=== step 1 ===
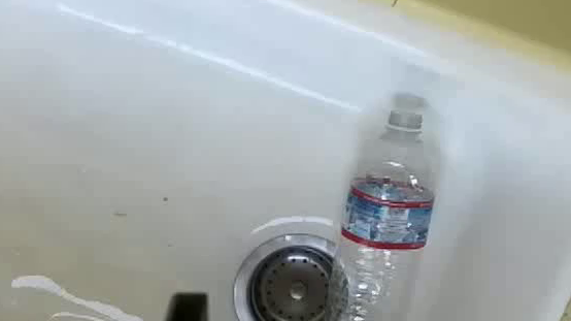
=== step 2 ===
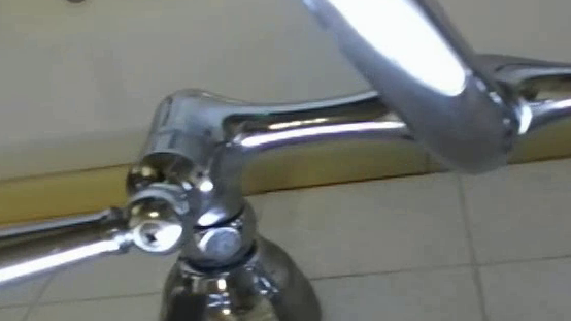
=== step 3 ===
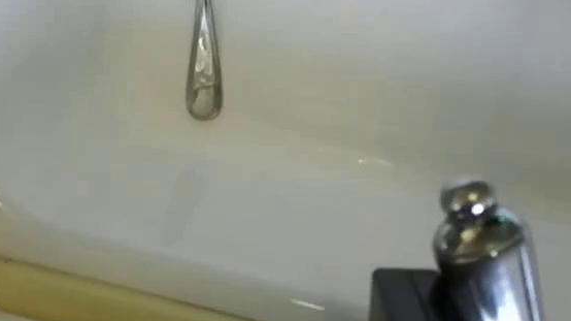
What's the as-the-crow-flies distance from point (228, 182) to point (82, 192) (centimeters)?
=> approx. 11.1 cm
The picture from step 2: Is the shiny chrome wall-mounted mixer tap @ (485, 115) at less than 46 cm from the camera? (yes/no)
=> yes
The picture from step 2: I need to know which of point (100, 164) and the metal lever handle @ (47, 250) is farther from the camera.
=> point (100, 164)
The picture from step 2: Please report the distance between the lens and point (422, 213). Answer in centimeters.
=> approx. 38.5 cm
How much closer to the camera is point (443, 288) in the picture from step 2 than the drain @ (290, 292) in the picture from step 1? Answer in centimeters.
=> 31.6 cm
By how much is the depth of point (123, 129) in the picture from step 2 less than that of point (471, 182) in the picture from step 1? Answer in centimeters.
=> 13.5 cm
